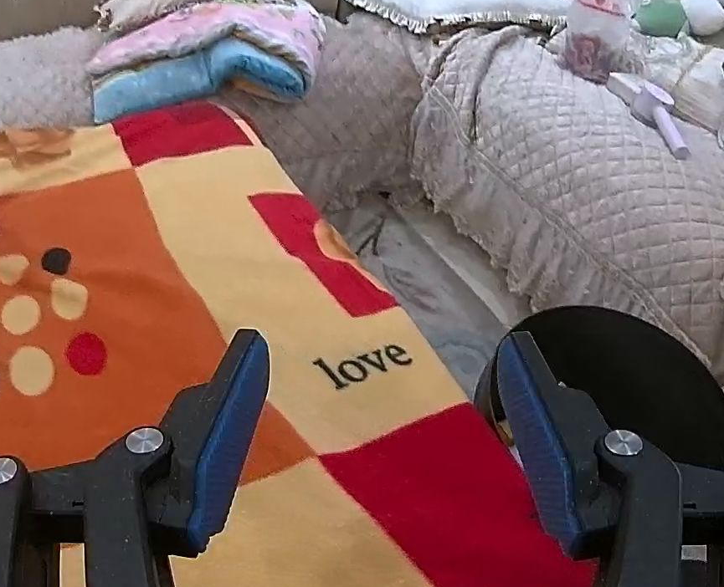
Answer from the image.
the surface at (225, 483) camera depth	88 millimeters.
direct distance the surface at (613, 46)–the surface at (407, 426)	1139 millimeters.
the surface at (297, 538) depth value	219 millimeters.
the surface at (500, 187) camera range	1023 millimeters.
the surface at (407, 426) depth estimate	278 millimeters.
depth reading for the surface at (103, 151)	462 millimeters.
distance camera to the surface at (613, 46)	1018 millimeters.
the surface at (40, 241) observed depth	359 millimeters.
